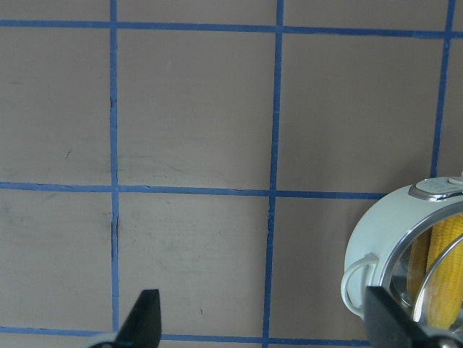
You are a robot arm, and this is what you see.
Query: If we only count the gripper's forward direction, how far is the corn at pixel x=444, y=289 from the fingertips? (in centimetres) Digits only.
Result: 26.0
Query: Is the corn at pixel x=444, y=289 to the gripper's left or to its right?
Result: right
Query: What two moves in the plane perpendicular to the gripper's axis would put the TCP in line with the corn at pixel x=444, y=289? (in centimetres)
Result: right 26.1, then down 11.9
